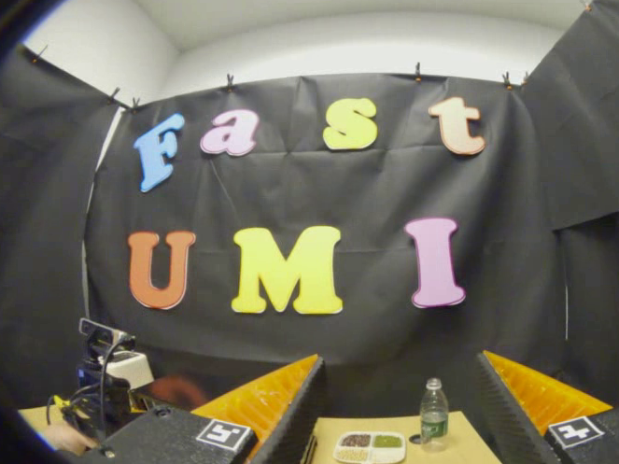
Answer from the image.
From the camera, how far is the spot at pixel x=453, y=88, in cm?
96.2 cm from the camera.
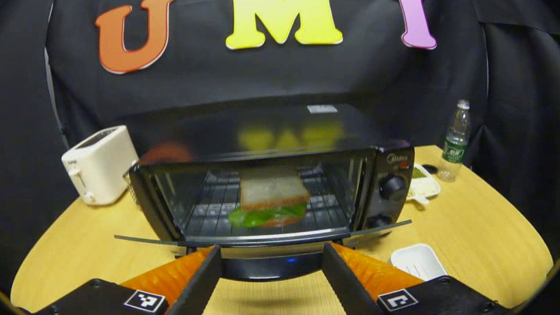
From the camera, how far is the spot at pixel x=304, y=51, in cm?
56.9 cm from the camera.
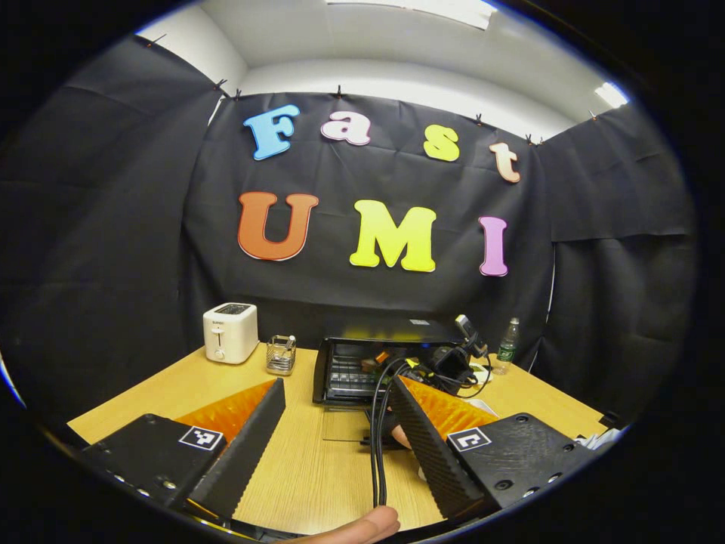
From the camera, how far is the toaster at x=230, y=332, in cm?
56.0 cm from the camera.
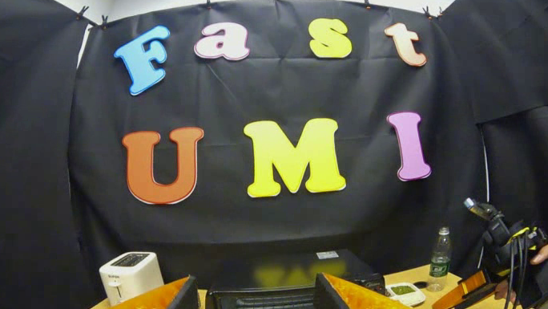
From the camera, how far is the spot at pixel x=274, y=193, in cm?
86.1 cm from the camera.
